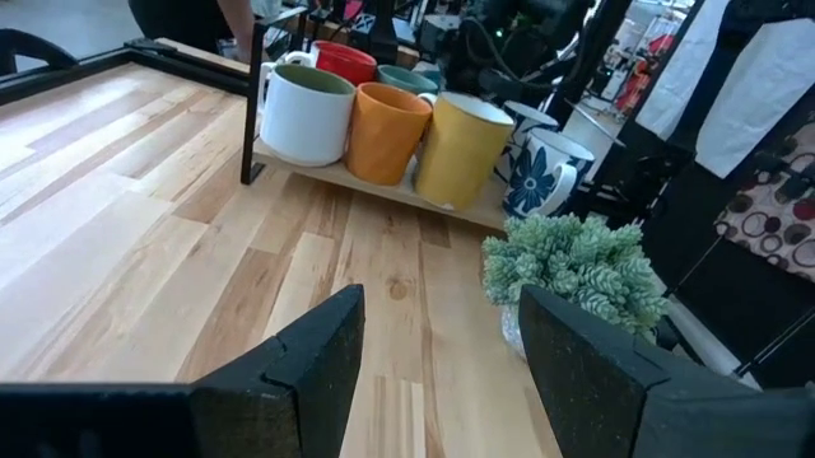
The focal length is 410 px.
which direction does the yellow mug at pixel (x=471, y=125) need to go to line up with the gripper, right or left as seen in the picture? Return JSON.
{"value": "left"}

Identify which of the thin wooden tray at pixel (x=485, y=214) and the orange mug at pixel (x=391, y=113) is farther from the gripper's fingertips. Return JSON.
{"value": "thin wooden tray"}

In this frame, does nudging the gripper right put more distance between it and the blue-grey mug at pixel (x=553, y=164)? Return JSON.
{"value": false}

Picture-wise, does getting the yellow mug at pixel (x=471, y=125) to the thin wooden tray at pixel (x=485, y=214) require moving it down or up? Return JSON.
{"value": "down"}

